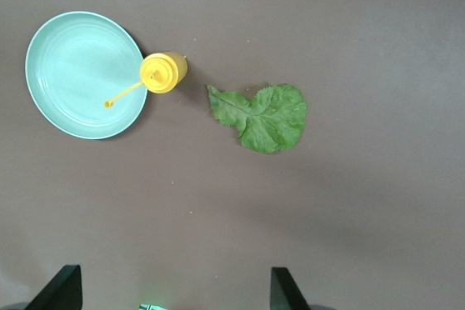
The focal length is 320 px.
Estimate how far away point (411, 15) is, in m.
0.470
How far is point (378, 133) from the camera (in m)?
0.530
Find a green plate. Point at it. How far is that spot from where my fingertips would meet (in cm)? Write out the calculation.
Where the fingertips would meet: pixel (179, 274), depth ≈ 16.4 cm
Green plate: pixel (82, 73), depth ≈ 52.7 cm
Ahead = object depth − fingertip depth = 52.7 − 16.4 = 36.3 cm
Right of the fingertips ≈ -18.3 cm
Down from the fingertips ≈ -19.7 cm
Straight-line distance = √(ahead² + right² + down²) = √(36.3² + (-18.3)² + (-19.7)²) = 45.2 cm
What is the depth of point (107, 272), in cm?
66.1
